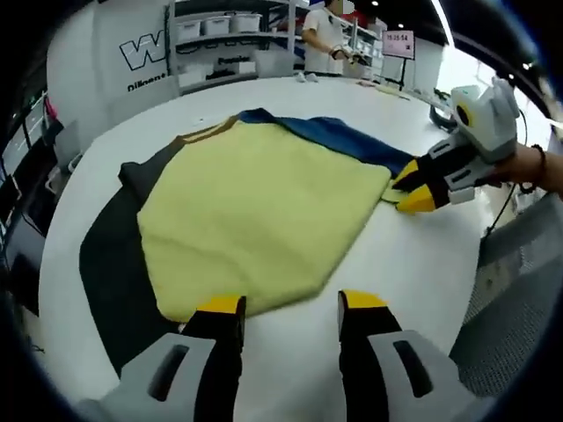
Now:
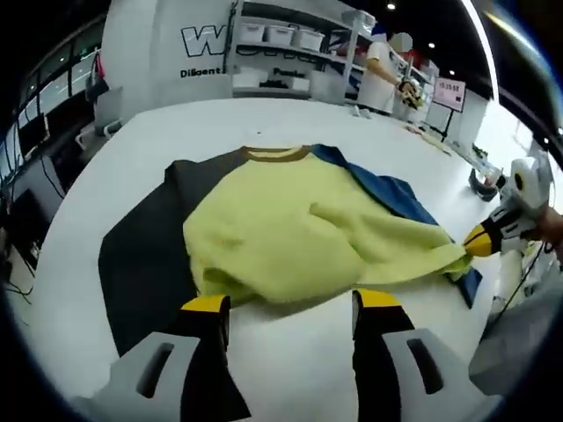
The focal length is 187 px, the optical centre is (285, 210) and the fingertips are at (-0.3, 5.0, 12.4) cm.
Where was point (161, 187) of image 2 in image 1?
[121, 193]
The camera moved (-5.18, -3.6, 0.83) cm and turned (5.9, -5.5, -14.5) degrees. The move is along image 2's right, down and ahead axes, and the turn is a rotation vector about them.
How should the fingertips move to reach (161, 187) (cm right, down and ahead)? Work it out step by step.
Same point in image 1: (121, 193)
Lens distortion: too large to triangulate
Depth ≈ 21.7 cm
Right of the camera ≈ -17.3 cm
Down from the camera ≈ -3.2 cm
From the fingertips = (right, down, depth) - fingertips = (-17.3, -3.2, 21.7) - (-0.3, 5.0, 12.4) = (-17.0, -8.2, 9.3) cm
Between the fingers? no
